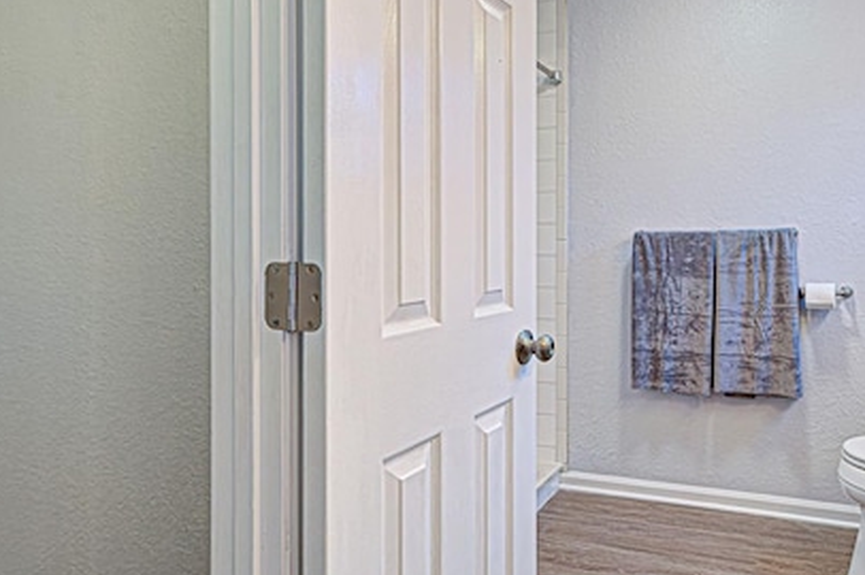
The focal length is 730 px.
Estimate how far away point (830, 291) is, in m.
2.730
